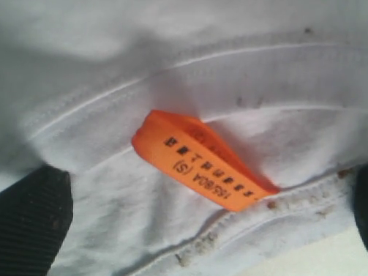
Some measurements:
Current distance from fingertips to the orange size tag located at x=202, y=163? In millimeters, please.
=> 20 mm.
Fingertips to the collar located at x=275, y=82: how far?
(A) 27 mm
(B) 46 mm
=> B
